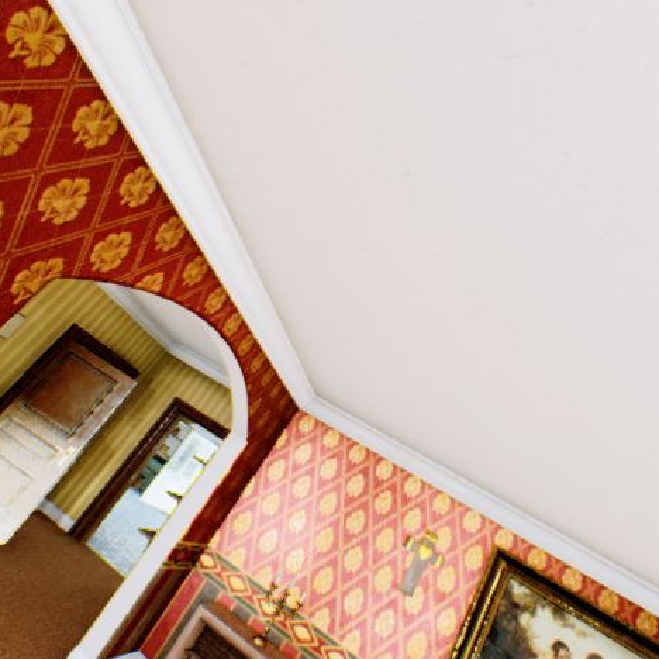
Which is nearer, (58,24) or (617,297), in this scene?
(617,297)

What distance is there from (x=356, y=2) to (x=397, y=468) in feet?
15.4

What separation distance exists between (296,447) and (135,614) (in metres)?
2.13

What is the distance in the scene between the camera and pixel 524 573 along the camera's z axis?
14.6ft

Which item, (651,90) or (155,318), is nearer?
(651,90)

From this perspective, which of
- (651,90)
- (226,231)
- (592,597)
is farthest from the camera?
(592,597)

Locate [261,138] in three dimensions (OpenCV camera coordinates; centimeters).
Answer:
(-29, -82, 195)

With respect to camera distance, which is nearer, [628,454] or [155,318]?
[628,454]

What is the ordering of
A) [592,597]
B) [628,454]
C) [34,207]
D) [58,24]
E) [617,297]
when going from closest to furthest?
1. [617,297]
2. [58,24]
3. [34,207]
4. [628,454]
5. [592,597]

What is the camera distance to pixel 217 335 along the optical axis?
11.8 feet

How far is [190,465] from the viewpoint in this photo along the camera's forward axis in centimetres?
1364

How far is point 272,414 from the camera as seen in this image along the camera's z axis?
4990mm

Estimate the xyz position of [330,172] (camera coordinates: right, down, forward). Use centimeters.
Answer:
(1, -66, 187)

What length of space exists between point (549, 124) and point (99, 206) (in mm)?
1930

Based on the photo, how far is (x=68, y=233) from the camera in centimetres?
209

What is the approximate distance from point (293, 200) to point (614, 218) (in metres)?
1.42

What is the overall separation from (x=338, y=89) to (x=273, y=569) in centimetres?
476

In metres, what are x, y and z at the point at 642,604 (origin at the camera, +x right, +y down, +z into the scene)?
(3.02, 2.65, 4.17)

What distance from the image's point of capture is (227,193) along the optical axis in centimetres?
254

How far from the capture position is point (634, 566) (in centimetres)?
401

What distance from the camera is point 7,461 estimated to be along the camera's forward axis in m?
5.89

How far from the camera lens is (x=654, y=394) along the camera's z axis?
1.83 m

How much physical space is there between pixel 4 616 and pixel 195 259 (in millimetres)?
3860
